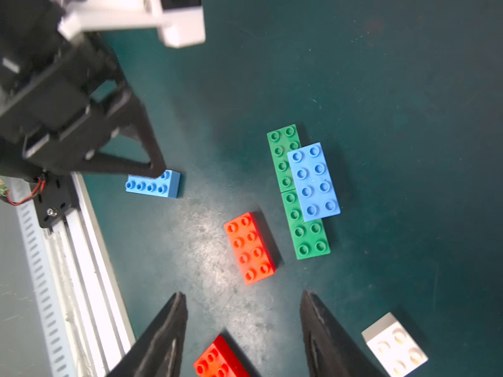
If the photo were rotated 90 degrees clockwise, which would be further right: the blue brick at (317, 198) or the green lego brick at (284, 140)?
The green lego brick
Measuring distance in pixels from the image's bottom edge, which of the blue brick at (317, 198) or the green lego brick at (284, 140) is farther?
The green lego brick
If the gripper must avoid moving toward the green lego brick at (284, 140), should it shift right or left in the camera image?
Left
